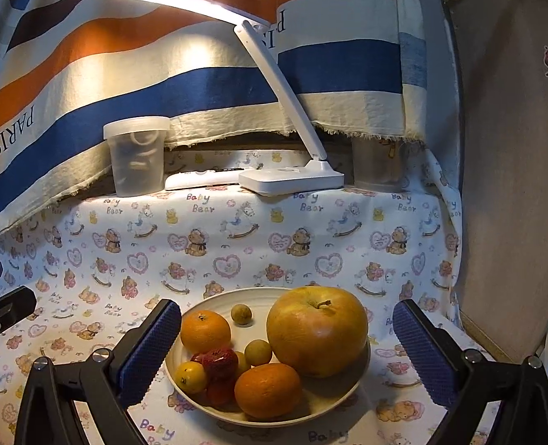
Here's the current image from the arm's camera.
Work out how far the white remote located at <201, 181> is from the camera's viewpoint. 0.348 meters
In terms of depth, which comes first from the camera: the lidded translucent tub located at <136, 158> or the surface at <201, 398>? the surface at <201, 398>
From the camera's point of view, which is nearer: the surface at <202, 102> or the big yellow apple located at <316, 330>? the big yellow apple located at <316, 330>
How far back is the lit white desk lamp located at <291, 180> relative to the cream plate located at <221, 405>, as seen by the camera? 0.135 meters
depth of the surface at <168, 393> 0.174 meters
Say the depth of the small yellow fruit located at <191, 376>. 0.159 meters
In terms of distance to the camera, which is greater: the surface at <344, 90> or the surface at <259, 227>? the surface at <259, 227>
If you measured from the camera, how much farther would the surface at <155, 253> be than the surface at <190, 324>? 0.099 meters
